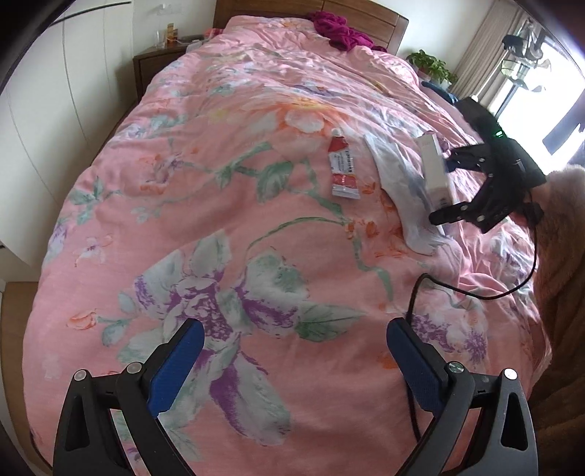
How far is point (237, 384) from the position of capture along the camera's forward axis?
0.450ft

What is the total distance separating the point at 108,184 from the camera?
0.790ft

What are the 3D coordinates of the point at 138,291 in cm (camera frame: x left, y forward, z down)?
(13.9, 16.3, 3.2)

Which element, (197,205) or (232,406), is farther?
(197,205)

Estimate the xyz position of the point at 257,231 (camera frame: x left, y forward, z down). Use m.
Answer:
(0.032, 0.192, -0.021)

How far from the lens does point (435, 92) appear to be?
1029 millimetres

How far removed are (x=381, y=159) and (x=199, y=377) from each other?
10.36 inches

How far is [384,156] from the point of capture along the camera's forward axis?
0.215 m

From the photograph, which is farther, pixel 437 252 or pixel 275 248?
pixel 437 252

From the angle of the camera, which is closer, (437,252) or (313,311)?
(313,311)

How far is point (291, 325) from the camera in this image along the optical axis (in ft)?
0.482

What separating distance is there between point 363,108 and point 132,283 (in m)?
0.511

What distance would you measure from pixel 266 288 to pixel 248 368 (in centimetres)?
6.1

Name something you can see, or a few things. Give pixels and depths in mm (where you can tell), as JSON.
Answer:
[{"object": "box", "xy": [434, 168], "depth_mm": 201}, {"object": "black cable", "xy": [483, 298]}, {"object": "magenta cloth", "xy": [339, 29]}, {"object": "pink floral bedspread", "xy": [219, 182], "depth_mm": 235}, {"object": "tissue", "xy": [402, 182], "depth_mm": 202}, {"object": "nightstand", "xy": [153, 62]}]

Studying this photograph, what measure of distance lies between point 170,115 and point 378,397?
1.797 ft

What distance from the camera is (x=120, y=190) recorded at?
0.243 m

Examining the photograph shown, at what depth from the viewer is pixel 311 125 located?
0.225 meters

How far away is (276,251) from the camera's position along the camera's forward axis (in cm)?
17.2
